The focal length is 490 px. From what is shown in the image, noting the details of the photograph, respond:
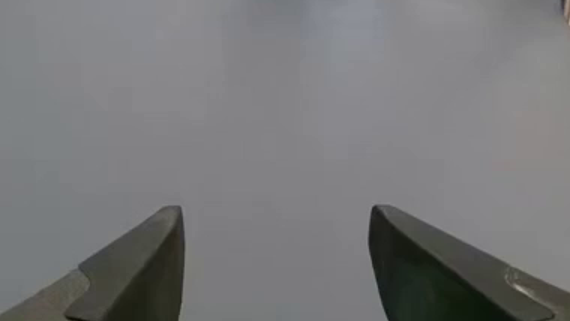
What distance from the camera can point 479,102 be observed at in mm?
485

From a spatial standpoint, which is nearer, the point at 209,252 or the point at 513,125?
the point at 209,252

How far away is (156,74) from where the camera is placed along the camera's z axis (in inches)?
14.96

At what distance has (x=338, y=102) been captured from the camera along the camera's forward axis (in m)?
0.419

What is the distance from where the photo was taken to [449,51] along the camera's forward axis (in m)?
0.561

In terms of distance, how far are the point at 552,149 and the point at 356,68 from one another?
18.6 cm

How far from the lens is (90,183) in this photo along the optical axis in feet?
0.908

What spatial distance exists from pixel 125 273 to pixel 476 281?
0.169 ft

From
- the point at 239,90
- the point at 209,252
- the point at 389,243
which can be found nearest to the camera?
the point at 389,243

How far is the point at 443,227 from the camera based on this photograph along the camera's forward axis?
1.099 feet

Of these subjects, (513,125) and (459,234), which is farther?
(513,125)

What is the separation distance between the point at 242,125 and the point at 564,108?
0.354 meters

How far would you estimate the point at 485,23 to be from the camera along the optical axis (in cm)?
66.5

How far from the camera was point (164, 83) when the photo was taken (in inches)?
14.73

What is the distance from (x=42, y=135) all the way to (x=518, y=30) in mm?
618

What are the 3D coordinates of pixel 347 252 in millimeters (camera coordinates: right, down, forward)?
(35, 54, 293)

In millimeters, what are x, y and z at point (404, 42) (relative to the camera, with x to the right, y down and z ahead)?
(129, -130, 547)

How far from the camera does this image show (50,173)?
0.900 ft

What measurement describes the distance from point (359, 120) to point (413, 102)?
7.5 centimetres

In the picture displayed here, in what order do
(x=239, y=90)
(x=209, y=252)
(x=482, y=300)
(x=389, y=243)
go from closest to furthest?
(x=482, y=300) → (x=389, y=243) → (x=209, y=252) → (x=239, y=90)

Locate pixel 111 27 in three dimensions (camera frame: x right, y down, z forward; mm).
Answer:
(-155, -118, 416)

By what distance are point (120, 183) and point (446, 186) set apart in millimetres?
230
